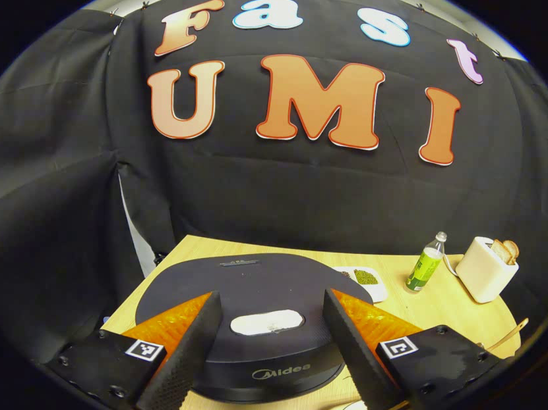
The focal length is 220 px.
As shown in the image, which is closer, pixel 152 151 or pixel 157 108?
pixel 157 108

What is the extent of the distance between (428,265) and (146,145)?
44.06 inches

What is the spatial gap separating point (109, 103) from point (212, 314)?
40.14 inches

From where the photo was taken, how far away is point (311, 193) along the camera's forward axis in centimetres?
67.3

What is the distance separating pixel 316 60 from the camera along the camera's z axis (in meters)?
0.481

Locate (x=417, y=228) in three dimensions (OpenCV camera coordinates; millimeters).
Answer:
(548, 101, 666)

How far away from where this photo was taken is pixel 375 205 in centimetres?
65.7

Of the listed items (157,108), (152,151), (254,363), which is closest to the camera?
(254,363)

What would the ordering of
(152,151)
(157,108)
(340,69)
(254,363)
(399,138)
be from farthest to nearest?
(152,151) > (157,108) > (399,138) > (340,69) > (254,363)

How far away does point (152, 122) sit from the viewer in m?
0.682

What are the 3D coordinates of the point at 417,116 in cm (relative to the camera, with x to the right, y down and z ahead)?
(46.8, -32.7, 50.5)

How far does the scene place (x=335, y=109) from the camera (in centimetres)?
53.9

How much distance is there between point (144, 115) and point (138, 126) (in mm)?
59

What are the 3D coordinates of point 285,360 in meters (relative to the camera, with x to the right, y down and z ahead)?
(0.009, 0.115, 0.100)

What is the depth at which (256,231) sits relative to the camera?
77.8 centimetres

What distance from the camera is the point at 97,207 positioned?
0.645 meters

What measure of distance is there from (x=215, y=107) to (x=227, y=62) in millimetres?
187

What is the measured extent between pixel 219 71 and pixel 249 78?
110 millimetres

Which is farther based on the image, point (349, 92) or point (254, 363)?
point (349, 92)

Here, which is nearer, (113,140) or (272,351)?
(272,351)

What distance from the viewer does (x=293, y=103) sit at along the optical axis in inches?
21.80

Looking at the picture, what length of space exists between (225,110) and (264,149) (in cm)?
19.3

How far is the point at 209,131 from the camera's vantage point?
2.110 ft
